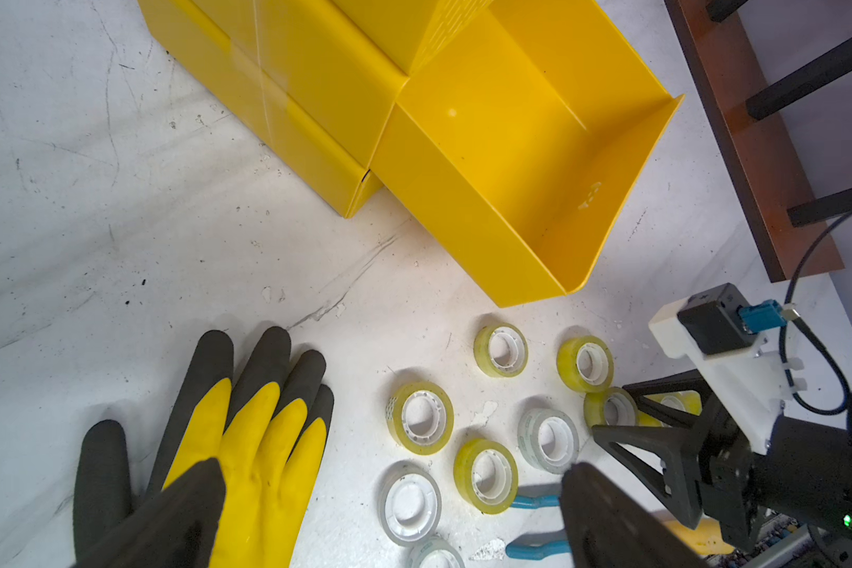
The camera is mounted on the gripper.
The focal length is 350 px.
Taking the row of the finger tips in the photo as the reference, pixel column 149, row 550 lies below it.
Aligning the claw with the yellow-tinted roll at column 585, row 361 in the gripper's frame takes 176 mm to the right and 124 mm down.
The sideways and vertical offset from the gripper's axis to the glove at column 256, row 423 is 87 mm to the left and 84 mm down.
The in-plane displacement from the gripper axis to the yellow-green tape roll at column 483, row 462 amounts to 70 mm to the right and 161 mm down.
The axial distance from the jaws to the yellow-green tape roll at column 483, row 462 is 129 mm.
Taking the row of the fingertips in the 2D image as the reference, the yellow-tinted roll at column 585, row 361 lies above it.
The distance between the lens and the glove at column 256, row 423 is 218 mm.
